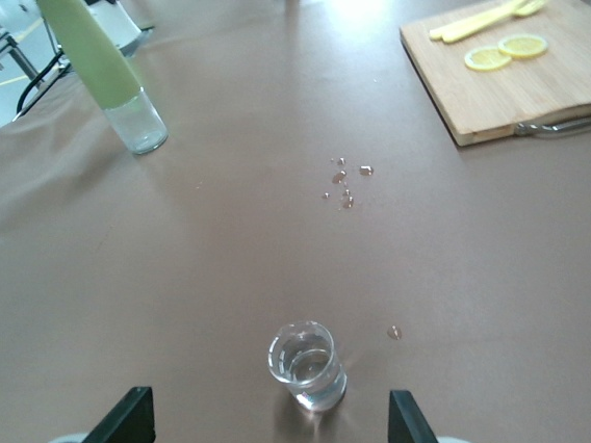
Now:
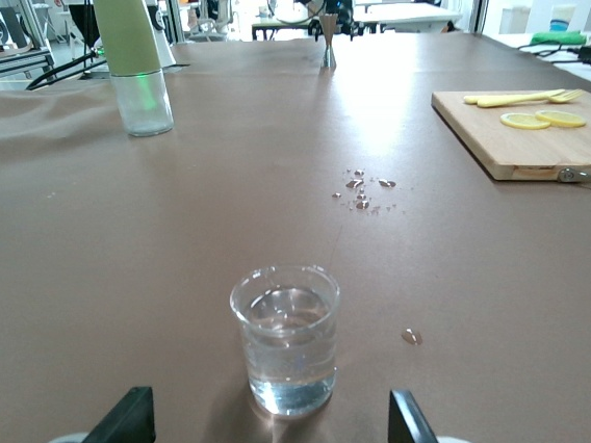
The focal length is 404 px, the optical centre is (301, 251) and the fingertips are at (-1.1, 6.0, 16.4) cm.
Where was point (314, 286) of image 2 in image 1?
[316, 331]
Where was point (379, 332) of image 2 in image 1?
[370, 331]
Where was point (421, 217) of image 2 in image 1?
[398, 206]
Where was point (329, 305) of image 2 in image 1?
[331, 342]
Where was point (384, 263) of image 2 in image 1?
[370, 264]
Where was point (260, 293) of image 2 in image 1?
[284, 340]
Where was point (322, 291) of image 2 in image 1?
[323, 333]
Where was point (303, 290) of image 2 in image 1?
[310, 332]
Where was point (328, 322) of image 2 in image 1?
[330, 361]
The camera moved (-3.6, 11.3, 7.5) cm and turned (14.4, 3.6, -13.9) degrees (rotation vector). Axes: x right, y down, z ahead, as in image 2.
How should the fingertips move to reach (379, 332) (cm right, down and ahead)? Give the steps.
Same point in image 1: (370, 331)
Lens distortion: small
Without the rotation = (370, 331) rotated by (-14.4, -3.6, 13.9) degrees = (313, 455)
Parallax in y = 455 − 332 = 123 px
Pixels from centre = 455 − 251 = 204 px
Depth = (focal length × move down − pixels from centre × move ahead) ÷ parallax = (404 × 11.3 − 204 × 7.5) ÷ 123 = (4565.2 − 1530) ÷ 123 = 3035.2 ÷ 123 = 24.7 cm
Right of the camera = (x − centre x) × depth ÷ focal length = (379 − 301) × 24.7 ÷ 404 = 4.8 cm
Down from the camera = (y − centre y) × depth ÷ focal length = (332 − 251) × 24.7 ÷ 404 = 5.0 cm
From the fingertips = (right, down, depth) − fingertips = (4.8, 5.0, 24.7) − (-1.1, 6.0, 16.4) = (5.9, -1.0, 8.3) cm
Between the fingers? no
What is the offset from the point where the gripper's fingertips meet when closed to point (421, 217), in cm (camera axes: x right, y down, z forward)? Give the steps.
Same point in image 1: (398, 206)
Lens distortion: small
Without the rotation = (398, 206) rotated by (-14.4, -3.6, 13.9) degrees = (368, 329)
Parallax in y = 329 − 217 = 112 px
Pixels from centre = 329 − 251 = 78 px
Depth = (focal length × move down − pixels from centre × move ahead) ÷ parallax = (404 × 11.3 − 78 × 7.5) ÷ 112 = (4565.2 − 585) ÷ 112 = 3980.2 ÷ 112 = 35.5 cm
Right of the camera = (x − centre x) × depth ÷ focal length = (421 − 301) × 35.5 ÷ 404 = 10.5 cm
Down from the camera = (y − centre y) × depth ÷ focal length = (217 − 251) × 35.5 ÷ 404 = -3.0 cm
From the fingertips = (right, down, depth) − fingertips = (10.5, -3.0, 35.5) − (-1.1, 6.0, 16.4) = (11.6, -9.0, 19.1) cm
Between the fingers? no
